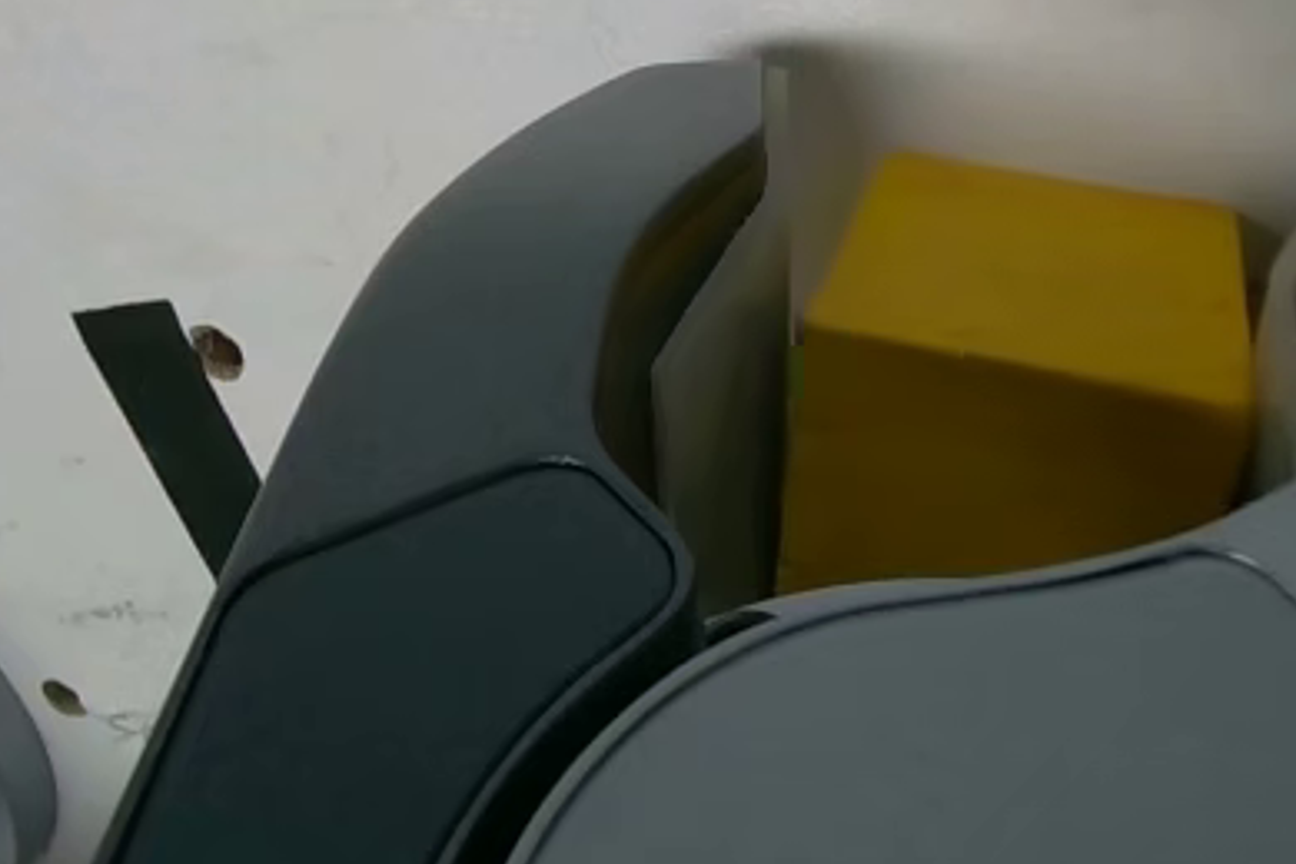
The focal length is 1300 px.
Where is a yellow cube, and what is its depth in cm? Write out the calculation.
Position in the image: (1028, 347)
Endpoints: (801, 367), (1250, 412)
Size in pixels = sqrt((1250 - 801)**2 + (412 - 367)**2) = 451 px
Physical size ~ 3.8 cm
Depth = focal length * physical size / size in pixels = 1300 * 3.8 / 451 = 11.0 cm
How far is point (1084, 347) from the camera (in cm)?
11.2
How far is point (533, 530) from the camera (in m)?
0.074
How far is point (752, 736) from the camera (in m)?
0.060
